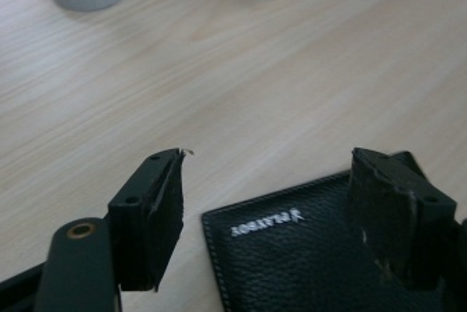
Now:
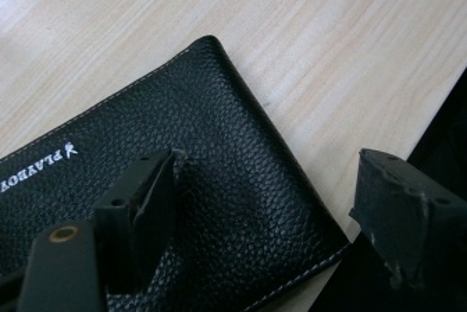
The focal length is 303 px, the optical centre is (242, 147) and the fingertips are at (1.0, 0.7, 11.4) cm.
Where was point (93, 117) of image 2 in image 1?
[315, 192]
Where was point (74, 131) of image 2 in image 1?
[298, 200]
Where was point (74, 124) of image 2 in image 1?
[296, 194]
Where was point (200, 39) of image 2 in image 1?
[400, 153]
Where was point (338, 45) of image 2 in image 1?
out of view
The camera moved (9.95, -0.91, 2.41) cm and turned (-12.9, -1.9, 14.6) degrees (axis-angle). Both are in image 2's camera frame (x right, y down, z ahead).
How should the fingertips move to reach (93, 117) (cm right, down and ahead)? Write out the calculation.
Match in image 1: (315, 192)
Lens distortion: small
Without the rotation = (315, 192) rotated by (12.9, 1.9, -14.6) degrees = (326, 103)
Shift in x = 326 - 93 = 233 px
Pixels from centre = 326 - 242 = 84 px
Depth = (focal length * move right - pixels from centre * move ahead) / shift = (303 * 9.95 - 84 * 2.41) / 233 = (3014.85 - 202.44) / 233 = 2812.41 / 233 = 12.1 cm
Right of the camera = (x - centre x) * depth / focal length = (93 - 242) * 12.1 / 303 = -6.0 cm
Down from the camera = (y - centre y) * depth / focal length = (117 - 147) * 12.1 / 303 = -1.2 cm
Offset = (right, down, depth) - fingertips = (-6.0, -1.2, 12.1) - (1.0, 0.7, 11.4) = (-7.0, -1.9, 0.7) cm
If I closed now, would that point be between the fingertips? no
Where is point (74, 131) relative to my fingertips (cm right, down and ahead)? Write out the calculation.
Match in image 1: (298, 200)
Lens distortion: small
Without the rotation = (298, 200) rotated by (12.9, 1.9, -14.6) degrees = (311, 115)
Shift in x = 311 - 74 = 237 px
Pixels from centre = 311 - 242 = 69 px
Depth = (focal length * move right - pixels from centre * move ahead) / shift = (303 * 9.95 - 69 * 2.41) / 237 = (3014.85 - 166.29) / 237 = 2848.56 / 237 = 12.0 cm
Right of the camera = (x - centre x) * depth / focal length = (74 - 242) * 12.0 / 303 = -6.7 cm
Down from the camera = (y - centre y) * depth / focal length = (131 - 147) * 12.0 / 303 = -0.6 cm
Offset = (right, down, depth) - fingertips = (-6.7, -0.6, 12.0) - (1.0, 0.7, 11.4) = (-7.7, -1.3, 0.6) cm
If I closed now, would that point be between the fingertips? no
